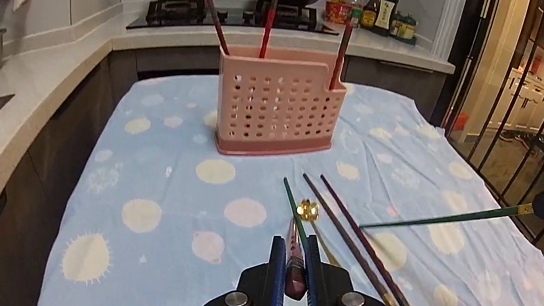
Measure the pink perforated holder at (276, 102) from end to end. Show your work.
Real span ~ 15.7 cm
Edges: (278, 153), (284, 48)
Span in pixels = sqrt((284 - 278)**2 + (153 - 48)**2) = 105 px
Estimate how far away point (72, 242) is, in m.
0.237
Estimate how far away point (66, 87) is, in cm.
42.8
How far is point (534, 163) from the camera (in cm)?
239.0
